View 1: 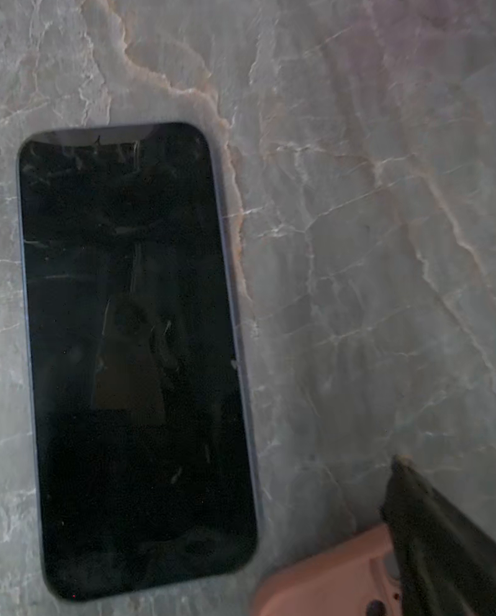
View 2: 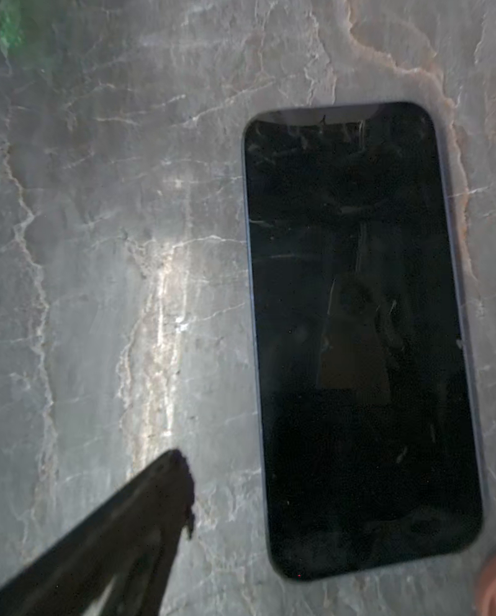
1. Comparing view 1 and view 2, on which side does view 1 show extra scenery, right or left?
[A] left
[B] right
B
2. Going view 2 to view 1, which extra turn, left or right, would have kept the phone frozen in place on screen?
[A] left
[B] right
A
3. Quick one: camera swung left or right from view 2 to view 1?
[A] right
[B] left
A
